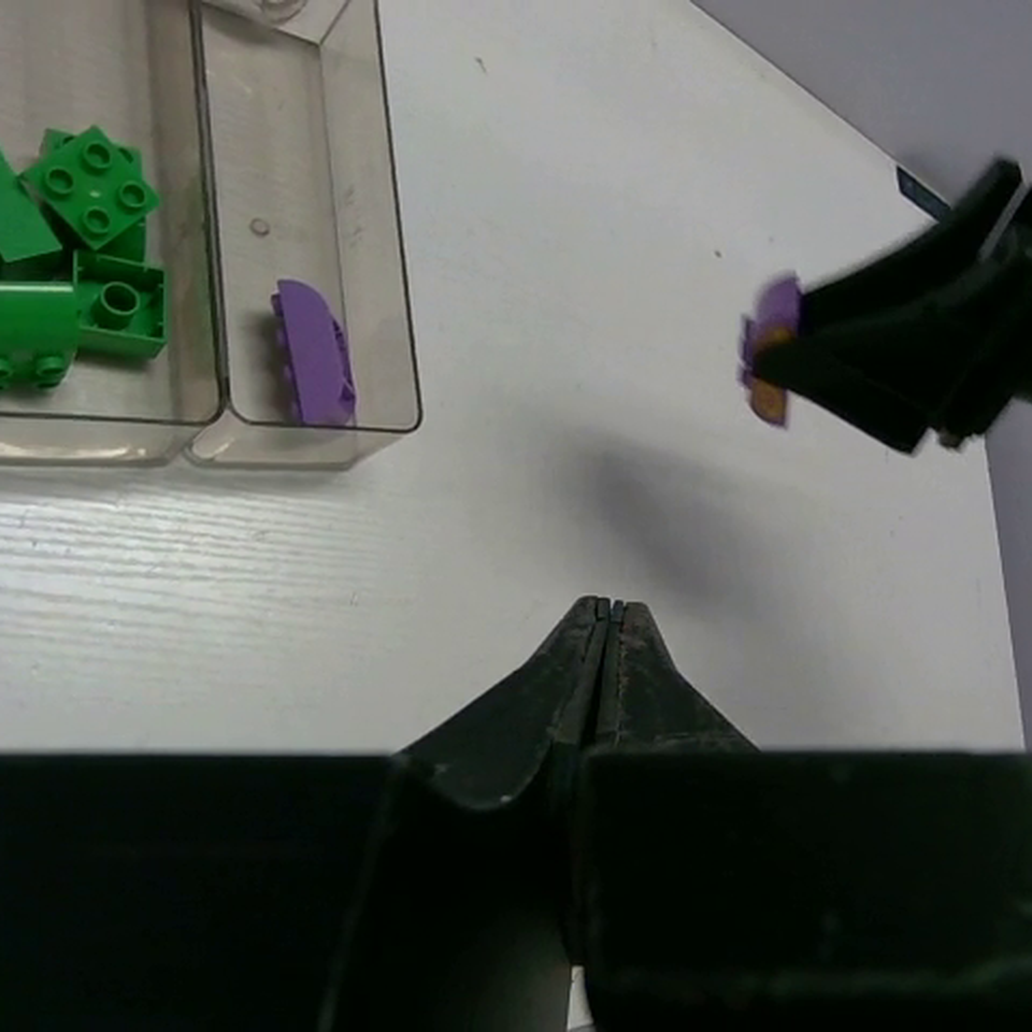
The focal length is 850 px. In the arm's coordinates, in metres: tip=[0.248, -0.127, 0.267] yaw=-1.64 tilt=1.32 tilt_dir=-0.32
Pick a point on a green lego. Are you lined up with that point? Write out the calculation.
Green lego: at (121, 295)
Going straight down, the gripper lands at: (177, 723)
Offset right in the picture ≈ -0.054 m
Offset up in the picture ≈ 0.158 m
Picture right, in the arm's axes = (cos(yaw), sin(yaw)) = (cos(-1.64), sin(-1.64)) = (-0.069, -0.998)
Picture up, in the arm's axes = (-sin(yaw), cos(yaw)) = (0.998, -0.069)
Move = offset right × picture right + offset up × picture up = -0.054 × (-0.069, -0.998) + 0.158 × (0.998, -0.069) = (0.161, 0.043) m
Target = tip + move = (0.248, -0.127) + (0.161, 0.043) = (0.409, -0.084) m
Length of the move = √(0.161² + 0.043²) = 0.167 m
Lined up (within 0.02 m)? 0.167 ≥ 0.02, so no
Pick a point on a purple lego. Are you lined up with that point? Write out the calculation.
Purple lego: at (310, 338)
Going straight down, the gripper lands at: (177, 723)
Offset right in the picture ≈ 0.015 m
Offset up in the picture ≈ 0.158 m
Picture right, in the arm's axes = (cos(yaw), sin(yaw)) = (cos(-1.64), sin(-1.64)) = (-0.069, -0.998)
Picture up, in the arm's axes = (-sin(yaw), cos(yaw)) = (0.998, -0.069)
Move = offset right × picture right + offset up × picture up = 0.015 × (-0.069, -0.998) + 0.158 × (0.998, -0.069) = (0.157, -0.026) m
Target = tip + move = (0.248, -0.127) + (0.157, -0.026) = (0.405, -0.153) m
Length of the move = √(0.157² + (-0.026)²) = 0.159 m
Lined up (within 0.02 m)? 0.159 ≥ 0.02, so no
